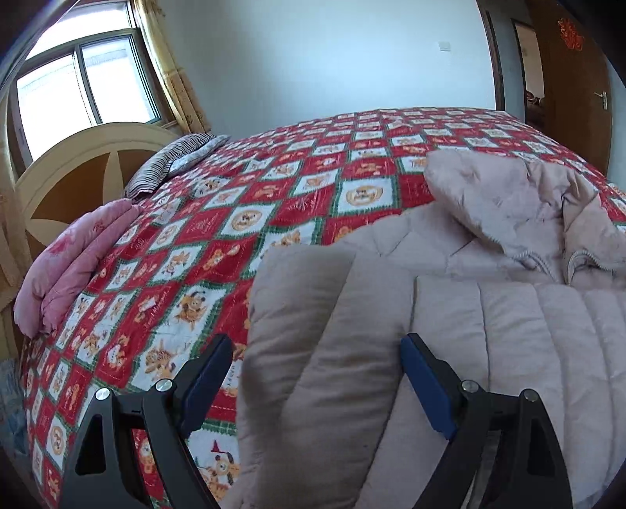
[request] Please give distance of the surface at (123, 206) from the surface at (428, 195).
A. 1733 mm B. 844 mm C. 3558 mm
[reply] B.
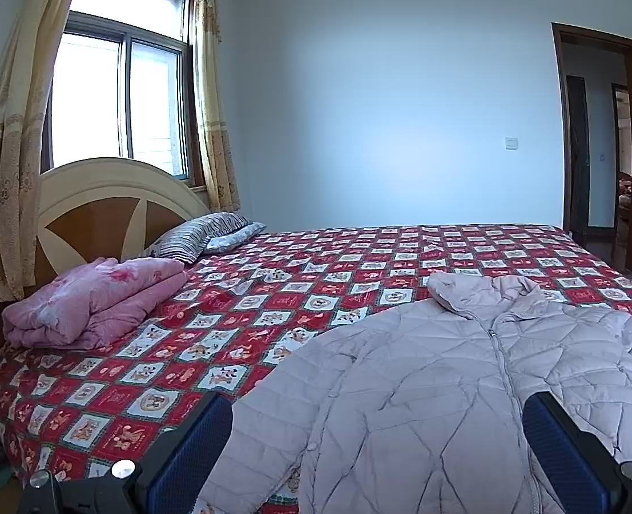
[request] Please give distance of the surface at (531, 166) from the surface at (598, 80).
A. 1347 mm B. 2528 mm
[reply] B.
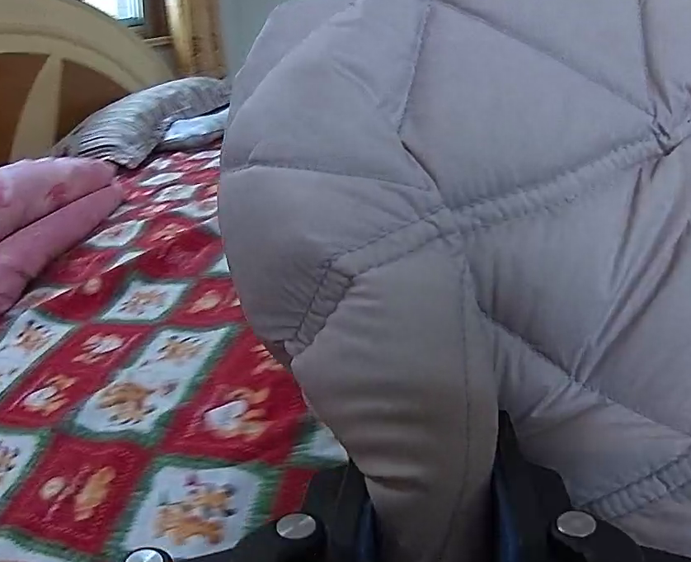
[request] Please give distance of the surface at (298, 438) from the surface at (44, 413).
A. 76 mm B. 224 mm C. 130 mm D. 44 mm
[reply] B.
